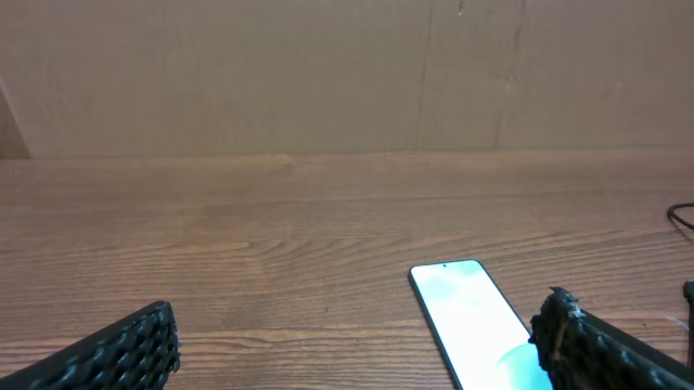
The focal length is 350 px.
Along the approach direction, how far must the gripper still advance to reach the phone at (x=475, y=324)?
13.9 centimeters
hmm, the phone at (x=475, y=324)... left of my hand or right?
Right
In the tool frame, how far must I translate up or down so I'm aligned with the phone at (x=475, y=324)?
14.6 centimeters down
